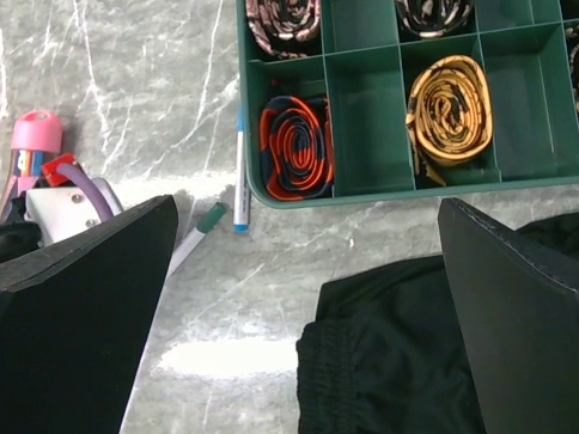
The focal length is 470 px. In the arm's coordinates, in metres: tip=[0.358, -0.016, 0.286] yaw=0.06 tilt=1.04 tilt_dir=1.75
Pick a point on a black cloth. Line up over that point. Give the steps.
Black cloth: pixel (408, 344)
Spot straight below the gripper: (384, 215)
Offset right in the picture ≈ 0.020 m
Offset up in the picture ≈ -0.100 m
Picture right, in the arm's axes = (cos(yaw), sin(yaw)) = (cos(0.06), sin(0.06)) = (0.998, 0.060)
Picture up, in the arm's axes = (-sin(yaw), cos(yaw)) = (-0.060, 0.998)
Move = offset right * picture right + offset up * picture up = 0.020 * (0.998, 0.060) + (-0.100) * (-0.060, 0.998) = (0.026, -0.099) m
Goal = tip + move = (0.358, -0.016) + (0.026, -0.099) = (0.384, -0.115) m
Length of the move = sqrt(0.026^2 + (-0.099)^2) = 0.102 m
Already lined up (within 0.02 m)? 0.102 >= 0.02, so no
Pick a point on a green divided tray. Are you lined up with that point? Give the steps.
Green divided tray: pixel (242, 44)
Spot straight below the gripper: (384, 215)
Offset right in the picture ≈ -0.100 m
Offset up in the picture ≈ 0.132 m
Picture right, in the arm's axes = (cos(yaw), sin(yaw)) = (cos(0.06), sin(0.06)) = (0.998, 0.060)
Picture up, in the arm's axes = (-sin(yaw), cos(yaw)) = (-0.060, 0.998)
Move = offset right * picture right + offset up * picture up = -0.100 * (0.998, 0.060) + 0.132 * (-0.060, 0.998) = (-0.108, 0.126) m
Goal = tip + move = (0.358, -0.016) + (-0.108, 0.126) = (0.250, 0.110) m
Length of the move = sqrt((-0.108)^2 + 0.126^2) = 0.166 m
Lined up (within 0.02 m)? 0.166 >= 0.02, so no
